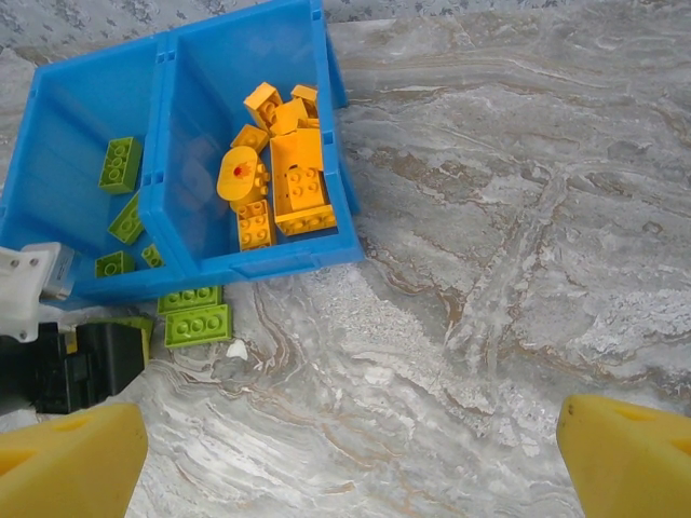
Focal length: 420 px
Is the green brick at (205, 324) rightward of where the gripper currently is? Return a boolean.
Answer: False
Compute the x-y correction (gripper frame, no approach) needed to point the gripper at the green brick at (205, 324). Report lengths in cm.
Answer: 13.3 centimeters to the left, then 15.3 centimeters down.
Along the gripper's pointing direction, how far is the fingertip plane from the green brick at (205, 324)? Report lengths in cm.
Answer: About 26.4 centimeters.
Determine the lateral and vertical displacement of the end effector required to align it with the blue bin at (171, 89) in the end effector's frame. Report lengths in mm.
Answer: 158 millimeters to the left, then 50 millimeters up.
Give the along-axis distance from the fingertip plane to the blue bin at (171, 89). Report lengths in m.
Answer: About 0.337 meters.
